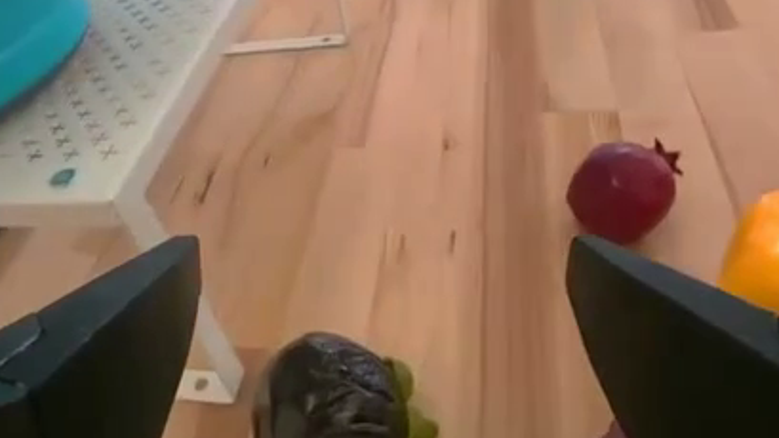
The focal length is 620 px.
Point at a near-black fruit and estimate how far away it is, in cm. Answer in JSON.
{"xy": [334, 412], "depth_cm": 21.6}
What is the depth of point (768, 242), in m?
0.209
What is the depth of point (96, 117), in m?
0.236
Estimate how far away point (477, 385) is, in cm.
26.9
